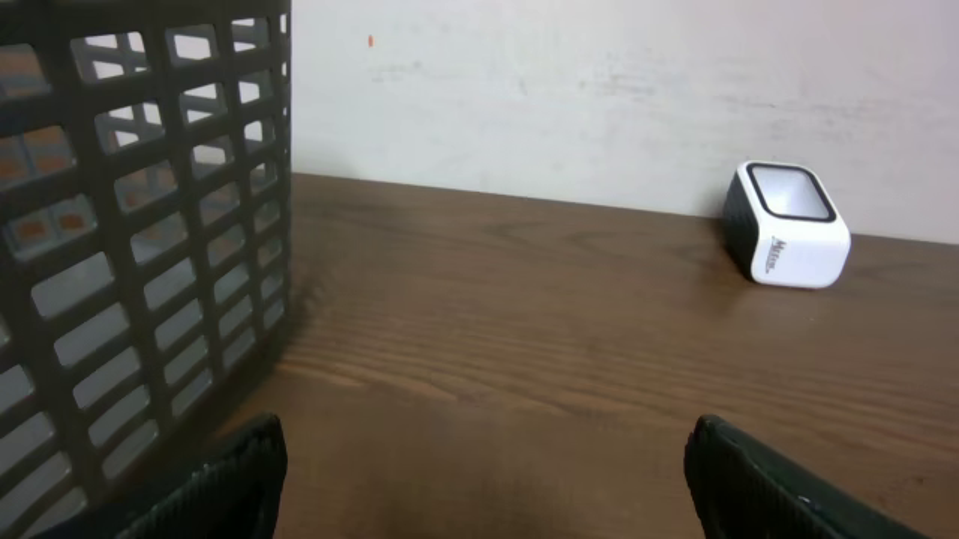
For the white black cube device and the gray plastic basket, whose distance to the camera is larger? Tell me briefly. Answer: The white black cube device is further away.
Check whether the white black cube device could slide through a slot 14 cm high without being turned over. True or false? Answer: true
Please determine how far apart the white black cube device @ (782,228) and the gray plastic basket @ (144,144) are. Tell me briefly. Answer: ~47.9 cm
